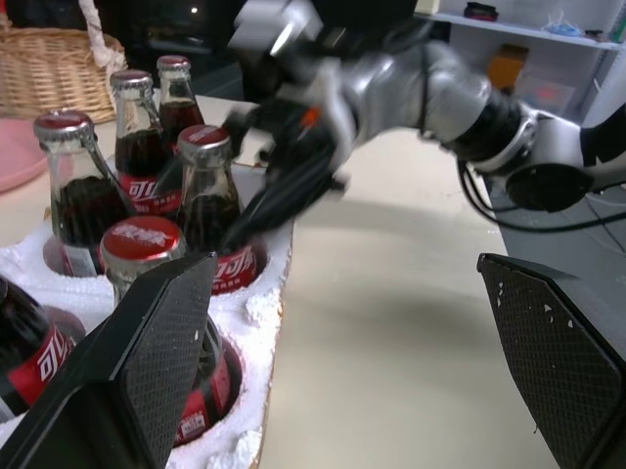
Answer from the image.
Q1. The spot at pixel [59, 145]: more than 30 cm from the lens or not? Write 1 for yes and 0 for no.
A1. 0

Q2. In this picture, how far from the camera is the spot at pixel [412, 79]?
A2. That's 27.4 cm.

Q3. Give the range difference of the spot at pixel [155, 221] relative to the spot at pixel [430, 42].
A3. That's about -12.8 cm.

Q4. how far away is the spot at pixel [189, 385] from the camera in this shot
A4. 8.0 cm from the camera.

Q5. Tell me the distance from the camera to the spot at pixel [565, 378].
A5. Around 6.8 cm.

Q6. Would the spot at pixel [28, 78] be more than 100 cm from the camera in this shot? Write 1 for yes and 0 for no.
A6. 0

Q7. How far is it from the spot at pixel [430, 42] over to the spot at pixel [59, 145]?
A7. Around 25.2 cm, point to point.

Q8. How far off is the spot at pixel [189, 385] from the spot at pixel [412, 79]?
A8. Looks like 26.1 cm.

